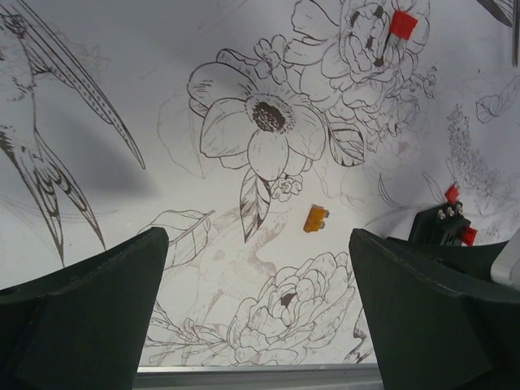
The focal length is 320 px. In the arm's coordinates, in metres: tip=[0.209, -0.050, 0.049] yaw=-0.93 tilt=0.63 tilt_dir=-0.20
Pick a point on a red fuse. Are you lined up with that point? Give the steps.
Red fuse: at (403, 23)
Spot straight below the gripper: (211, 194)
Offset right in the image ~ 0.135 m
Offset up in the image ~ 0.090 m
Image right, in the arm's axes = (cos(yaw), sin(yaw)) = (cos(-0.93), sin(-0.93)) = (0.598, -0.802)
Image up, in the arm's axes = (-sin(yaw), cos(yaw)) = (0.802, 0.598)
Move = offset right * image right + offset up * image up = 0.135 * (0.598, -0.802) + 0.090 * (0.802, 0.598) = (0.153, -0.054) m
Goal = tip + move = (0.209, -0.050) + (0.153, -0.054) = (0.362, -0.104) m
Distance to move = sqrt(0.153**2 + (-0.054)**2) = 0.162 m
Lined up (within 0.02 m)? 0.162 >= 0.02, so no
